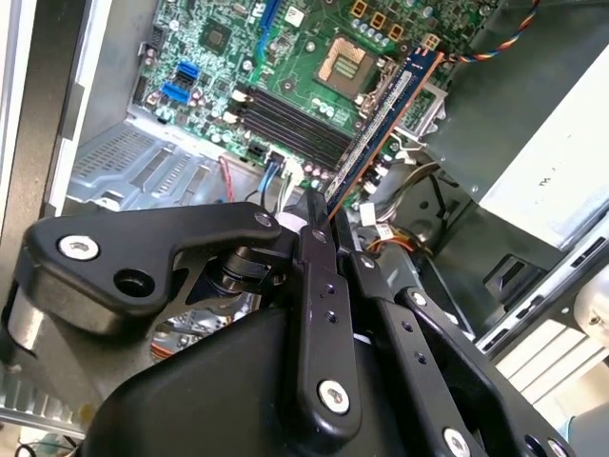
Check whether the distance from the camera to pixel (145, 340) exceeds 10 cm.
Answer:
no
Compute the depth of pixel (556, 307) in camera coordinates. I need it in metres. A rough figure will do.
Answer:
0.28 m
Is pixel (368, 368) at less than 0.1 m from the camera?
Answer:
yes
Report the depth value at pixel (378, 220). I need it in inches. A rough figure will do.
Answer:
15 in
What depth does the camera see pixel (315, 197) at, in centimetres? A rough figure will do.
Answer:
15 cm
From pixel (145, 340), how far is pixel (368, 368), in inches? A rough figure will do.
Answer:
2 in
